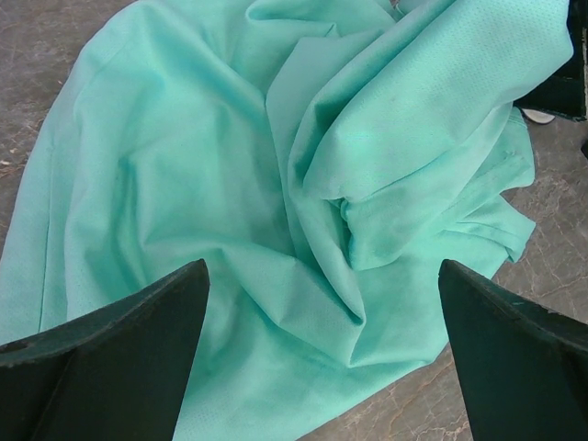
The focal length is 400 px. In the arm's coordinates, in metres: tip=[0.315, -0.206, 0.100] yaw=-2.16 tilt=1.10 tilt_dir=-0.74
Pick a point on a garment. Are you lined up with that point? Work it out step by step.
Garment: at (283, 138)
Spot straight below the gripper: (290, 279)
Error right in the picture ≈ -0.007 m
Error up in the picture ≈ 0.075 m
Picture right, in the arm's axes = (cos(yaw), sin(yaw)) = (cos(-2.16), sin(-2.16)) = (-0.556, -0.831)
Picture up, in the arm's axes = (-sin(yaw), cos(yaw)) = (0.831, -0.556)
Move = error right × picture right + error up × picture up = -0.007 × (-0.556, -0.831) + 0.075 × (0.831, -0.556) = (0.066, -0.036) m
Target = tip + move = (0.315, -0.206) + (0.066, -0.036) = (0.381, -0.242) m
Length of the move = √(0.066² + (-0.036)²) = 0.075 m
Lined up (within 0.02 m)? 0.075 ≥ 0.02, so no
